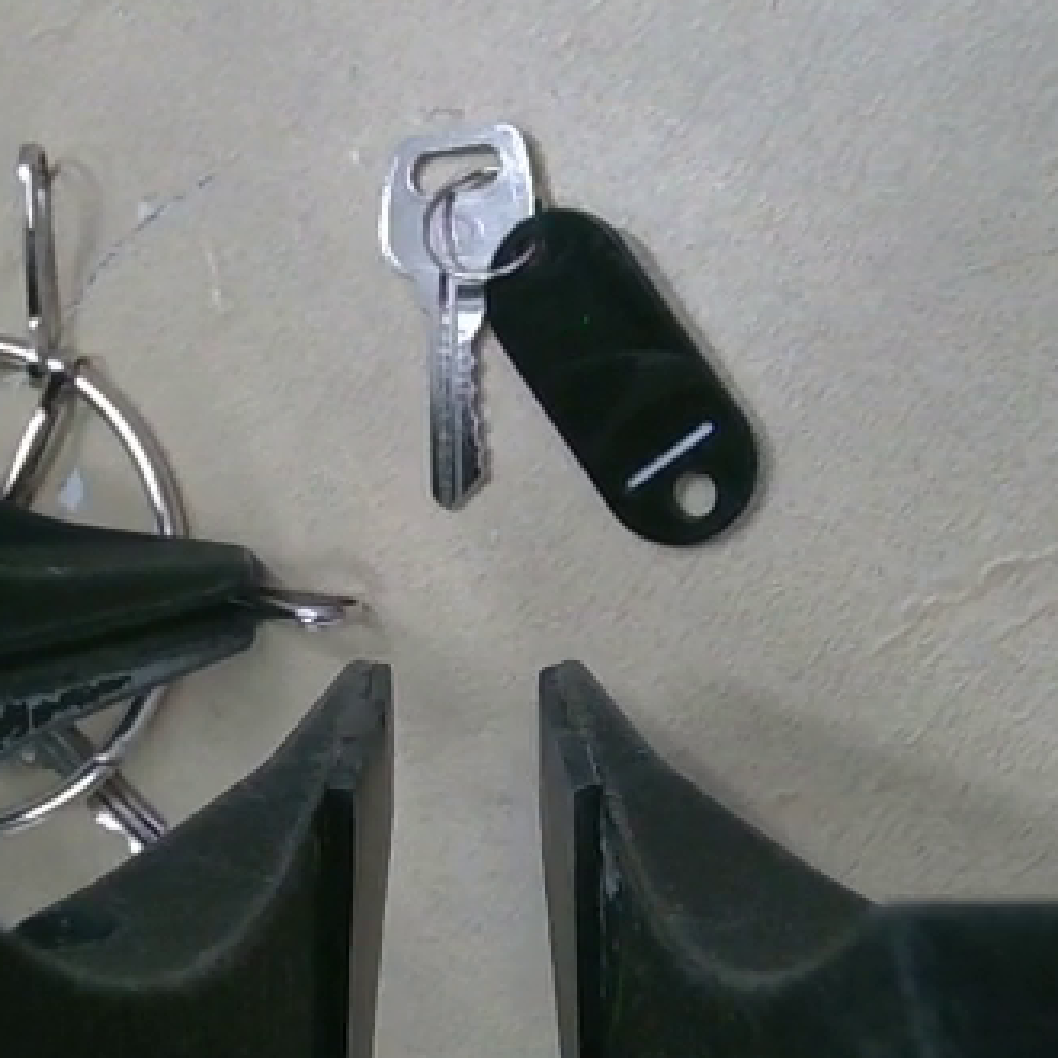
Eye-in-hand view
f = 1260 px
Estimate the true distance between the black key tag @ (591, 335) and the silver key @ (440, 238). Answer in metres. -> Approximately 0.029 m.
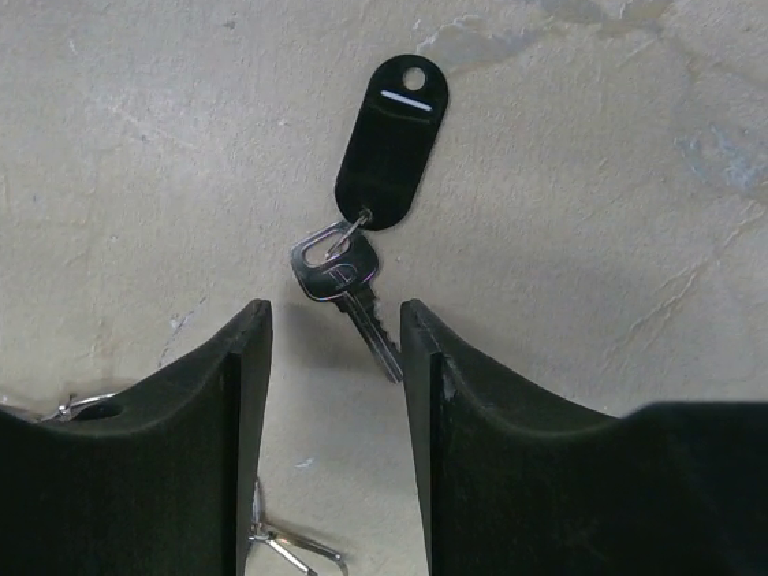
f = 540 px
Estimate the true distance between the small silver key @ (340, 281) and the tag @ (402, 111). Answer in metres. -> Approximately 0.052 m.
